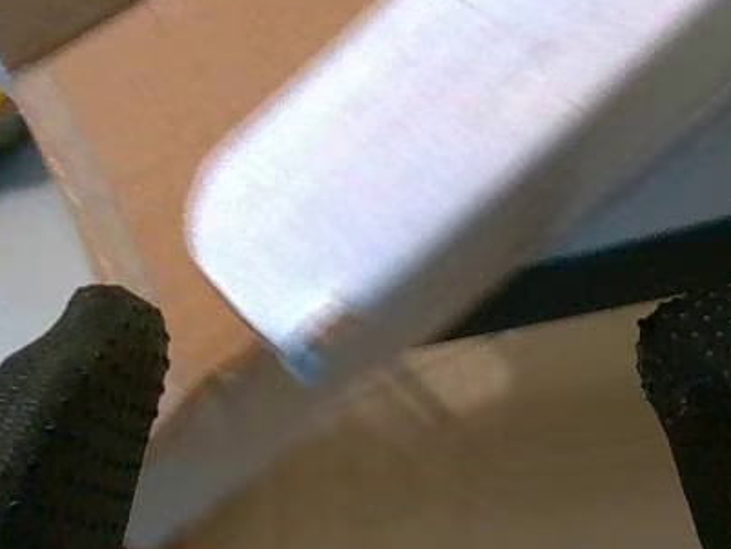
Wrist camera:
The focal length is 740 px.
In this image, the depth of the point at x=664, y=332 is roughly 9.5 centimetres.
From the lens, the point at x=141, y=39 is about 19.4 centimetres away.
Looking at the point at x=454, y=444 and the point at x=2, y=475, the camera sits closer to the point at x=2, y=475.
The depth of the point at x=104, y=369 is 7.9 centimetres.
The camera is separated from the point at x=544, y=179 by 7.6 centimetres.
From the lens, the point at x=267, y=329 is about 6.7 centimetres away.
